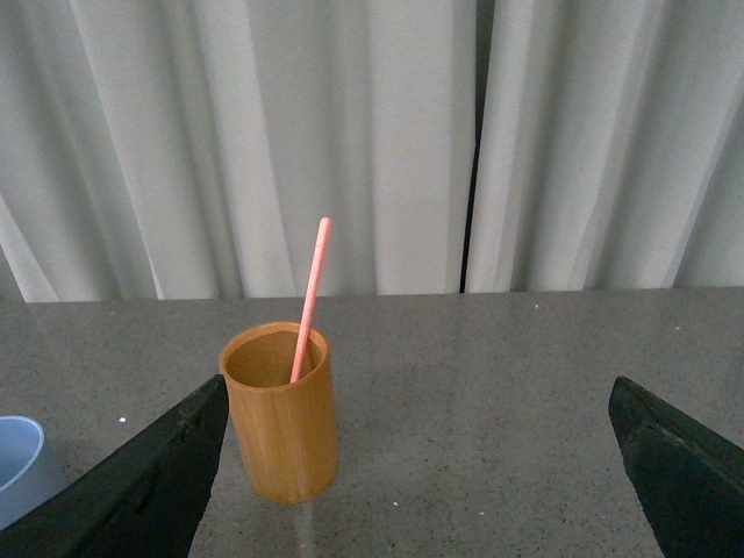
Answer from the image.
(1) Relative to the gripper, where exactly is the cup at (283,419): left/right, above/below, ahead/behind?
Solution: 7.1 cm left, 17.2 cm down, 15.6 cm forward
